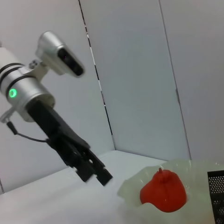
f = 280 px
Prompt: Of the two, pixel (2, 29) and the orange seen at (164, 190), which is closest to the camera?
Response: orange seen at (164, 190)

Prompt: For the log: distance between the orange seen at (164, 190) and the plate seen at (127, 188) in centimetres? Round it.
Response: 8

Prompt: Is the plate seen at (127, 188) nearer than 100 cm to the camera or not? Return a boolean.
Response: true

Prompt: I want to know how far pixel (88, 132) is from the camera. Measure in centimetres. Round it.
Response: 102

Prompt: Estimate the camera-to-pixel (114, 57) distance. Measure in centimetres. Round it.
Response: 90

